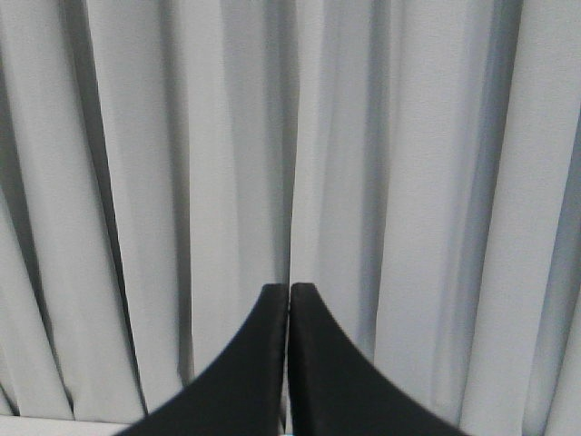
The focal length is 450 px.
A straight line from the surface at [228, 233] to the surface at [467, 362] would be 14.3 inches long.
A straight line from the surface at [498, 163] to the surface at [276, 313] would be 19.2 inches long.
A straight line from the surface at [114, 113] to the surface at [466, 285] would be 18.2 inches long.
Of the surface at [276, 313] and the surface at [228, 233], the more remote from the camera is the surface at [228, 233].
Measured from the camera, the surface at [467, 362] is 23.7 inches away.
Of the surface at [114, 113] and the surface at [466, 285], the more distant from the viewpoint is the surface at [466, 285].
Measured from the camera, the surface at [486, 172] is 20.3 inches away.
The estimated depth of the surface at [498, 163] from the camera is 20.1 inches.
